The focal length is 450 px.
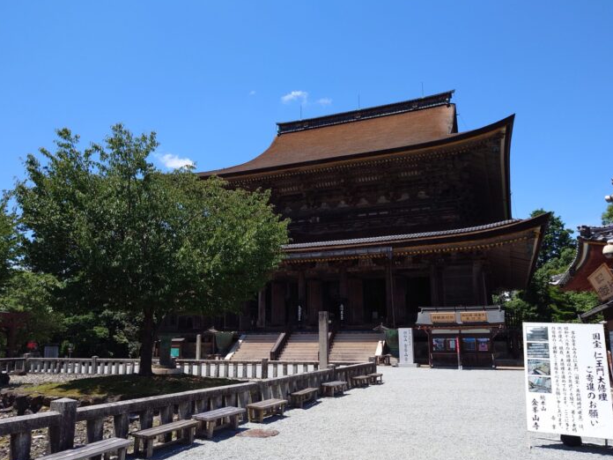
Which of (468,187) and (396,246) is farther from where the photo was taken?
(468,187)

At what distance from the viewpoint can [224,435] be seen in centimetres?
745

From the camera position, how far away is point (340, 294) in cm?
2426

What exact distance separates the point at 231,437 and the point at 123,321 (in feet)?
68.6

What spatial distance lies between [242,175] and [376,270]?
9899 millimetres

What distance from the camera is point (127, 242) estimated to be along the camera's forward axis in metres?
10.4

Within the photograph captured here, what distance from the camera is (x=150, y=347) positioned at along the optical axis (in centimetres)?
1225

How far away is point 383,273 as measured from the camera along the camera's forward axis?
25654 mm

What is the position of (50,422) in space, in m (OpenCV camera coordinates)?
(-3.04, 2.28, 5.20)

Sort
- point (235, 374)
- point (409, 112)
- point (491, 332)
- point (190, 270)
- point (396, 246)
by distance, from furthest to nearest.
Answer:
1. point (409, 112)
2. point (396, 246)
3. point (491, 332)
4. point (235, 374)
5. point (190, 270)

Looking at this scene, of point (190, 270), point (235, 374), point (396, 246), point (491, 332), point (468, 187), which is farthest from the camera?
point (468, 187)

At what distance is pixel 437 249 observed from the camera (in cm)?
2156

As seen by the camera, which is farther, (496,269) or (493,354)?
(496,269)

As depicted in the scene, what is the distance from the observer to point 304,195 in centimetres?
2804

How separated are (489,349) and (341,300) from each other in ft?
26.0

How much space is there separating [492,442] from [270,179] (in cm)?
2203

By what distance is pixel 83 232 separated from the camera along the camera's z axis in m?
10.1

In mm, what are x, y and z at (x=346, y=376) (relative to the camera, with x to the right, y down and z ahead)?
(1202, 4422, 13542)

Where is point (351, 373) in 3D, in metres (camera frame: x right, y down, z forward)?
(1.40, 4.43, 13.90)

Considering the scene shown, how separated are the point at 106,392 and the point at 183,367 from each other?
21.3 ft

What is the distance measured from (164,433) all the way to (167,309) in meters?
5.88

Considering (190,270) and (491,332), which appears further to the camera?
(491,332)

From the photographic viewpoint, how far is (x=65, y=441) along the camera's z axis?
5313 millimetres
